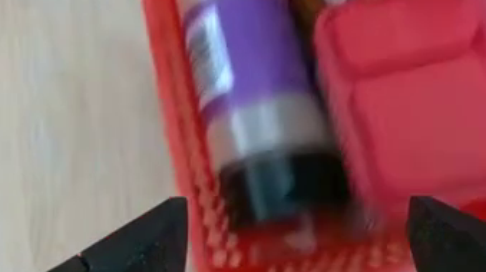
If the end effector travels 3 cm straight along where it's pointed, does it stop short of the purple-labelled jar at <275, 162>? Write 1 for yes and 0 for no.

1

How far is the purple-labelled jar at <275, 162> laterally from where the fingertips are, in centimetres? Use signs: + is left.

0.2

